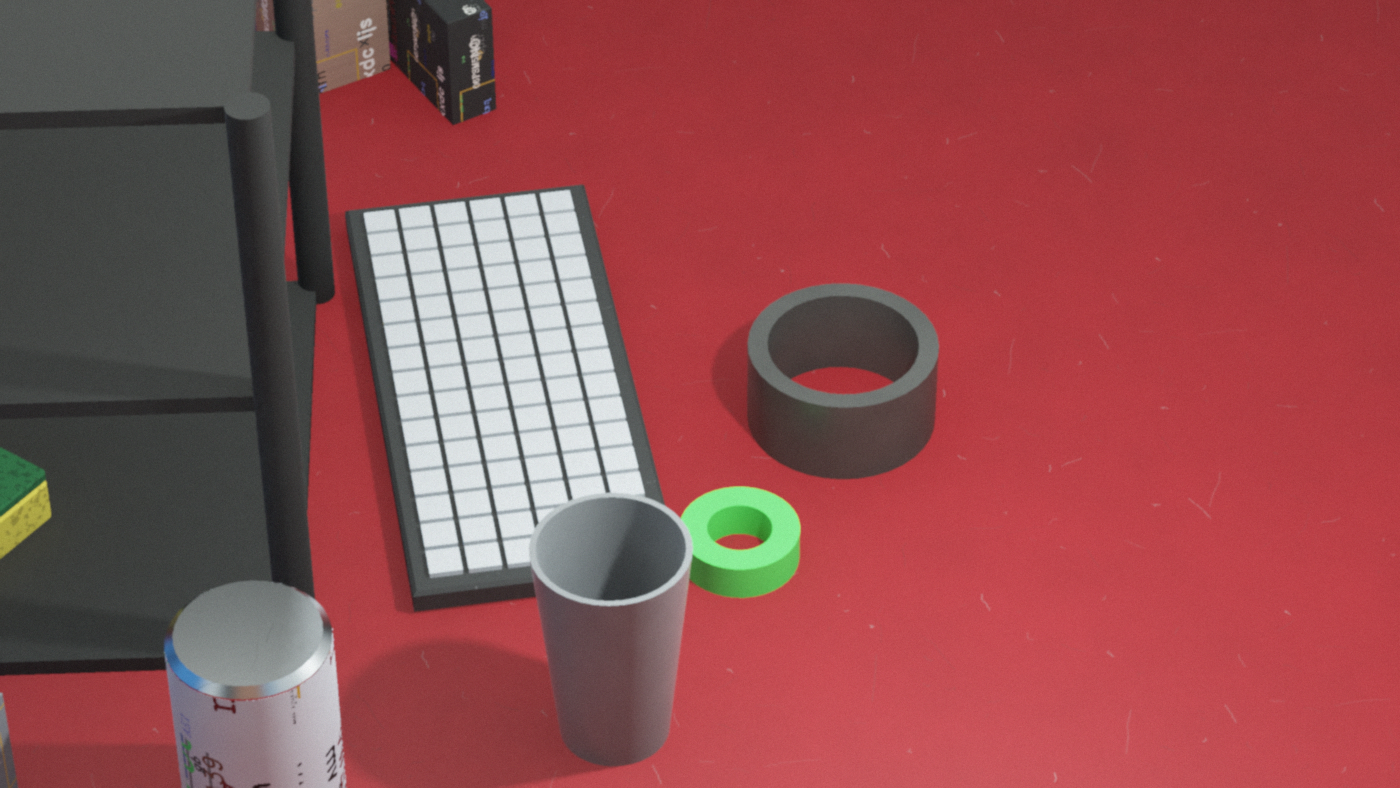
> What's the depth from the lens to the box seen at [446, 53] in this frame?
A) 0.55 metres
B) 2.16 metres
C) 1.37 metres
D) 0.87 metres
B)
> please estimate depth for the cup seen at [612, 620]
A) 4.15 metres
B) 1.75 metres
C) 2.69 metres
B)
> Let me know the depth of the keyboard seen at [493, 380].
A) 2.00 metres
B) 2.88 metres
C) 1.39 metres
A)
